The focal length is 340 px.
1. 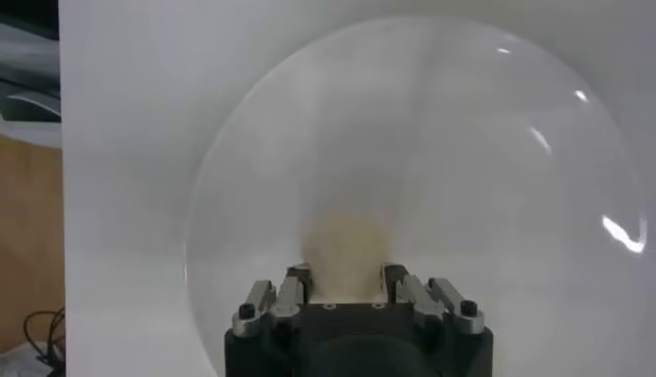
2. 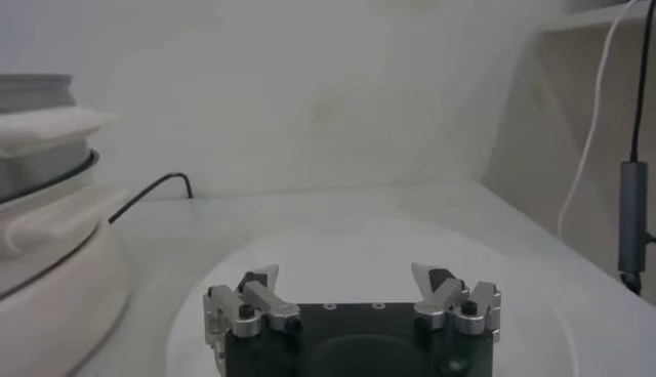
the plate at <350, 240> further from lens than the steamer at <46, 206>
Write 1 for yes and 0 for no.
1
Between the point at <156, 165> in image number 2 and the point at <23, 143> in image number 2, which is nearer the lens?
The point at <23, 143> in image number 2.
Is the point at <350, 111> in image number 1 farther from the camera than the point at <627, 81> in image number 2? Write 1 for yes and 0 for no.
0
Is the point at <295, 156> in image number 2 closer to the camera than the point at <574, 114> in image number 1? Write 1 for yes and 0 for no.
0
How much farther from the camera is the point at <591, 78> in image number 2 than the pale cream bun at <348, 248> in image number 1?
32.2 centimeters.
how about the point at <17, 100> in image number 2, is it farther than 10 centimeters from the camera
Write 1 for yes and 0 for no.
1
